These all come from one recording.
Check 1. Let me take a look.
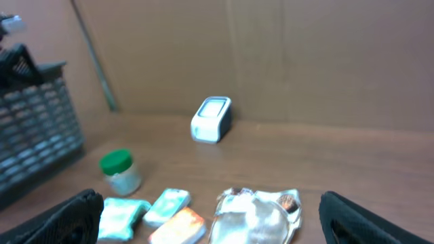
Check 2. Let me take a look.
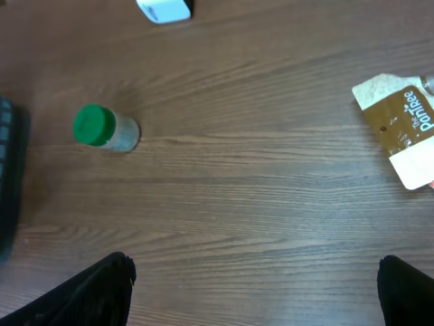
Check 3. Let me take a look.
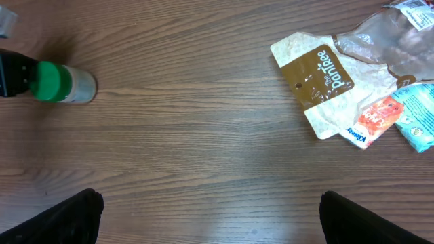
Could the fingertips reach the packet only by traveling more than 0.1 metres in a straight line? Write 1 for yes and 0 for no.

1

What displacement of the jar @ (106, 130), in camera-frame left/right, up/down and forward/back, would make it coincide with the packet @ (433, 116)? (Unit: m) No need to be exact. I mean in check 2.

0.43 right, 0.00 up, 0.14 back

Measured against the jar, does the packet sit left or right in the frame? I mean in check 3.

right

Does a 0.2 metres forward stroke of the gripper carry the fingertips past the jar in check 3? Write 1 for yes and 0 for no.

0

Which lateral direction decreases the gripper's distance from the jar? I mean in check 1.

left

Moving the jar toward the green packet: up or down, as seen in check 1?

down

